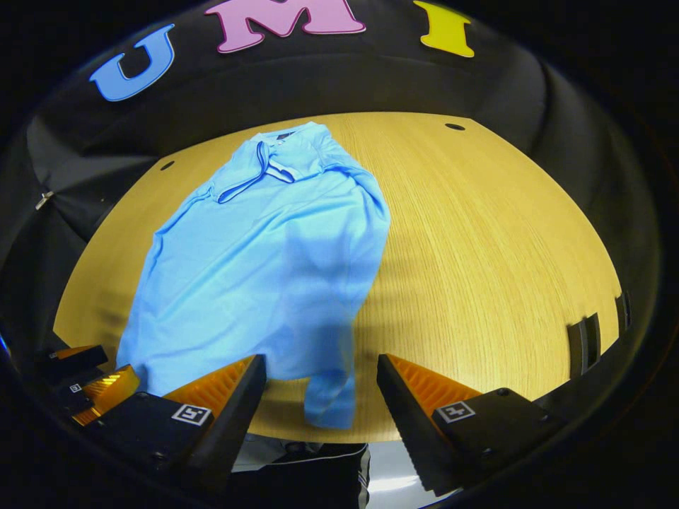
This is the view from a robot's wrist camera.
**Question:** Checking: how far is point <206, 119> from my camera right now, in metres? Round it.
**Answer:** Looks like 0.49 metres.

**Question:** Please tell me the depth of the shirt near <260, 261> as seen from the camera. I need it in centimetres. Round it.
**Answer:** It's about 23 centimetres away.

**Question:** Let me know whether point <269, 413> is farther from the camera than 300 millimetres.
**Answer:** No

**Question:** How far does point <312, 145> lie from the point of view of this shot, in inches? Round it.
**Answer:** The camera is 16 inches from point <312, 145>.

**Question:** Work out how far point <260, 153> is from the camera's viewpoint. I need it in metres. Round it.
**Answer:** The depth is 0.34 metres.

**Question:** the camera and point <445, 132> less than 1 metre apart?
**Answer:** Yes

